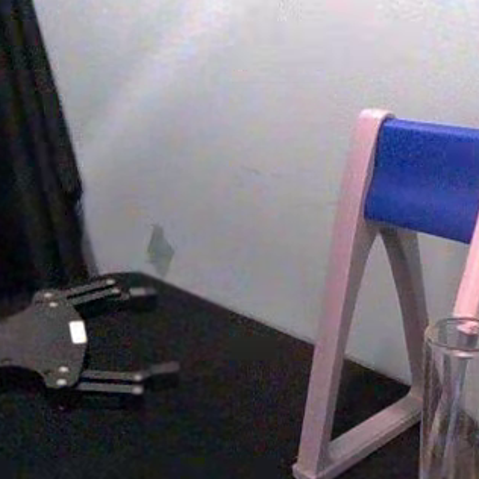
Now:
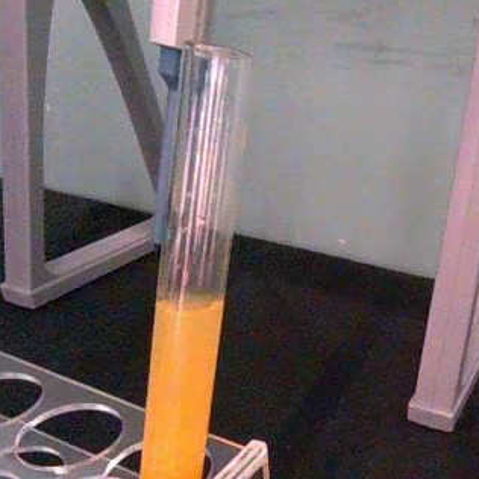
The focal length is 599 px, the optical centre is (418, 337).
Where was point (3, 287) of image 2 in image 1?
[295, 468]
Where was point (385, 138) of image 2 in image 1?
out of view
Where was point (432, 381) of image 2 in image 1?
out of view
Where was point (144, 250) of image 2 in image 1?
[399, 429]
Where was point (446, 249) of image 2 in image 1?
out of view
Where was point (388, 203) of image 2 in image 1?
out of view
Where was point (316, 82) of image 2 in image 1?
out of view
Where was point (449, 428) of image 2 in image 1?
out of view
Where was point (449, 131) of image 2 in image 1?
out of view
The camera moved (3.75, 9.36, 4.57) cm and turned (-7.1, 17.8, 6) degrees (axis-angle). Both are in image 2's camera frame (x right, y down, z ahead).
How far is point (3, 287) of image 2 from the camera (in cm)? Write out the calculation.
In image 1: (295, 468)
Lens distortion: too large to triangulate
Estimated depth ≈ 37.6 cm
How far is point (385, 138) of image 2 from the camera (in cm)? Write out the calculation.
In image 1: out of view, so can't triangulate
Estimated depth ≈ 43.7 cm
